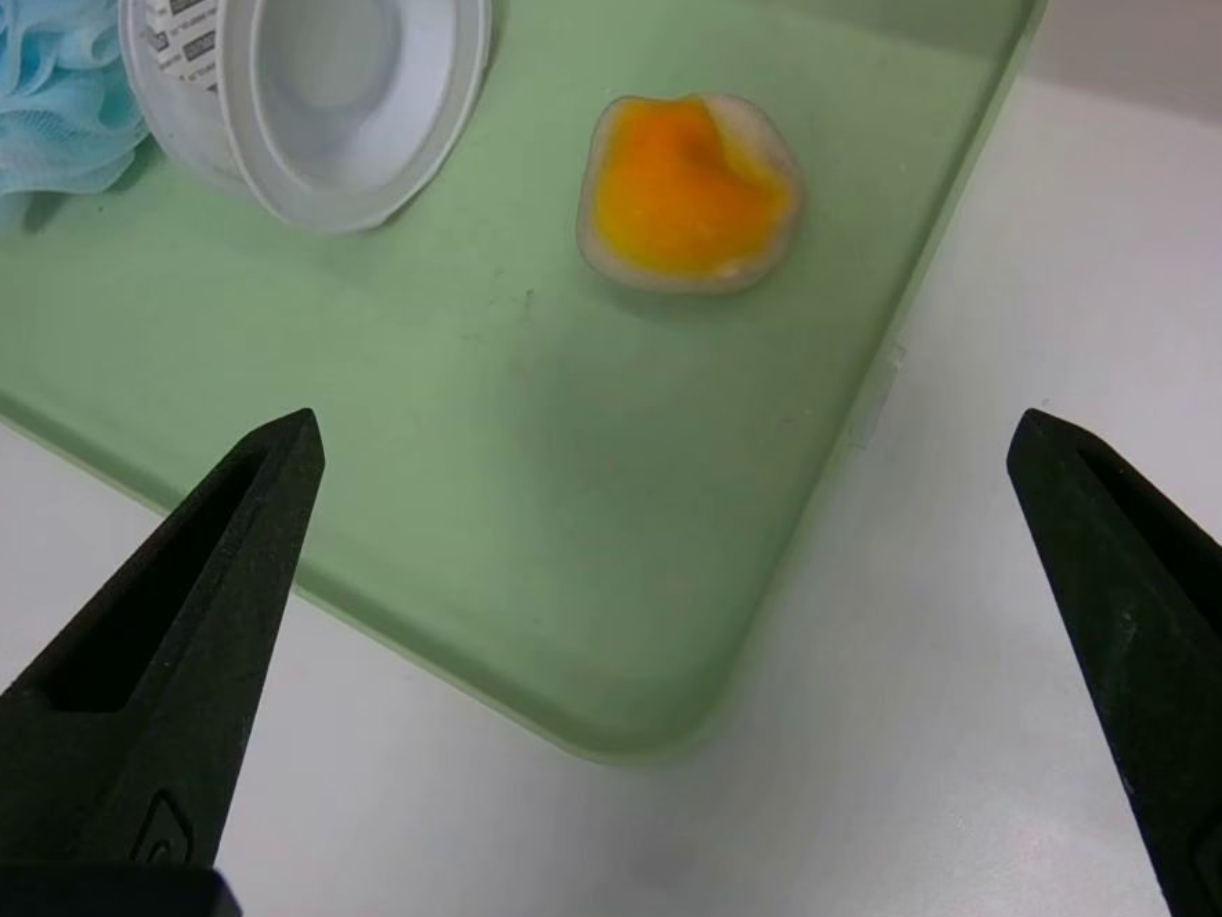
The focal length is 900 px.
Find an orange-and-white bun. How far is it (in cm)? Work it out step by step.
Position in the image: (691, 205)
Edge pixels: (583, 190), (803, 197)
Size in pixels = sqrt((803 - 583)^2 + (197 - 190)^2) = 220 px
Real size ≈ 6.0 cm
Distance = focal length * real size / size in pixels = 900 * 6.0 / 220 = 24.5 cm
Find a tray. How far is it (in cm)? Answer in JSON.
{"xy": [581, 426], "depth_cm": 27.2}
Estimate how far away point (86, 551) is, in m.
0.319
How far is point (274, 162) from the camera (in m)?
0.239
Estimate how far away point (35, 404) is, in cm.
33.6
